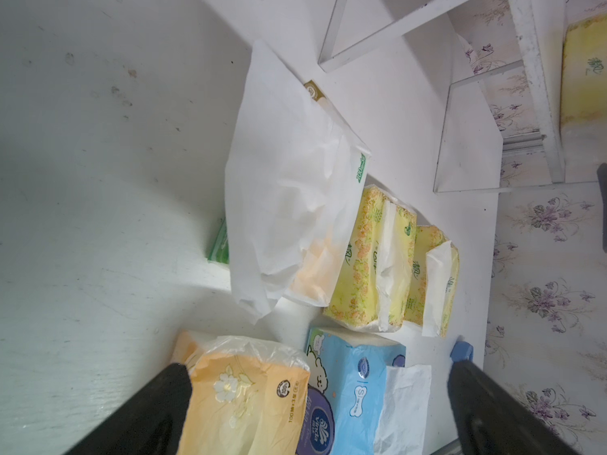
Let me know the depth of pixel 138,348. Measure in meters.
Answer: Close to 0.174 meters.
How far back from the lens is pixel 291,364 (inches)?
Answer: Looks like 8.0 inches.
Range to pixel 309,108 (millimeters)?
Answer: Roughly 176 millimeters from the viewpoint.
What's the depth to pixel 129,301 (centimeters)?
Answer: That's 17.0 centimeters.
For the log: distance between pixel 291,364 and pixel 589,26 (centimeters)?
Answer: That's roughly 44.3 centimeters.
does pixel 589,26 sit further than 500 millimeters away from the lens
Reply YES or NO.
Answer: NO.
